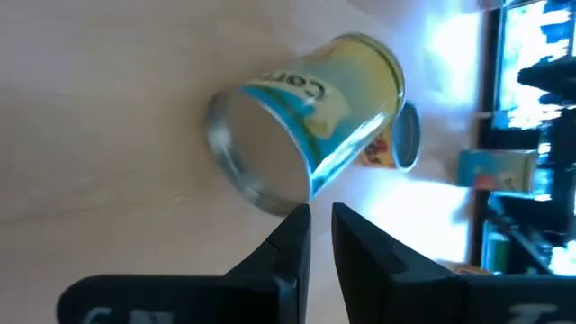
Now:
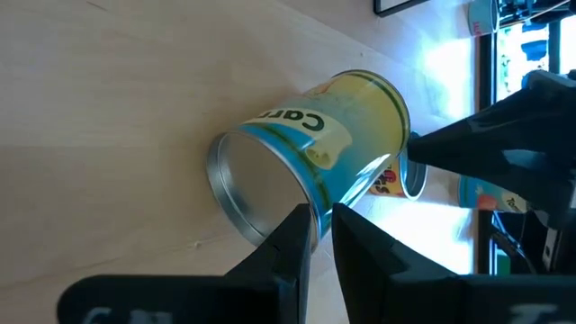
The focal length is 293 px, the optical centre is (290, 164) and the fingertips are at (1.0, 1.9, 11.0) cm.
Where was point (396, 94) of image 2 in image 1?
[395, 62]
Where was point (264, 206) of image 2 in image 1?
[261, 168]
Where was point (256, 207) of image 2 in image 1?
[253, 168]
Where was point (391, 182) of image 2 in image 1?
[383, 152]
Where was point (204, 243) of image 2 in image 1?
[198, 199]
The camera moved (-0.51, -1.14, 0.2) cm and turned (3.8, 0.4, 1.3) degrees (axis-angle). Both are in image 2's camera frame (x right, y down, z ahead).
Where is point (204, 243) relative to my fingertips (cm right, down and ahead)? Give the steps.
Match in image 1: (198, 199)
Lens distortion: small
With the camera's turn undone = (198, 199) rotated by (-3.8, -0.4, -1.3) degrees = (196, 221)
Parallax in y = 221 - 243 = -22 px
Pixels from centre = 221 - 164 = 57 px
Depth = (focal length * move down - pixels from centre * move ahead) / parallax = (293 * (-1.14) - 57 * 0.2) / (-22) = (-334.02 - 11.4) / (-22) = -345.42 / (-22) = 15.7 cm
Right of the camera = (x - centre x) * depth / focal length = (204 - 290) * 15.7 / 293 = -4.6 cm
Down from the camera = (y - centre y) * depth / focal length = (243 - 164) * 15.7 / 293 = 4.2 cm
From the fingertips = (right, down, depth) - fingertips = (-4.6, 4.2, 15.7) - (1.0, 1.9, 11.0) = (-5.6, 2.3, 4.7) cm
Between the fingers? no
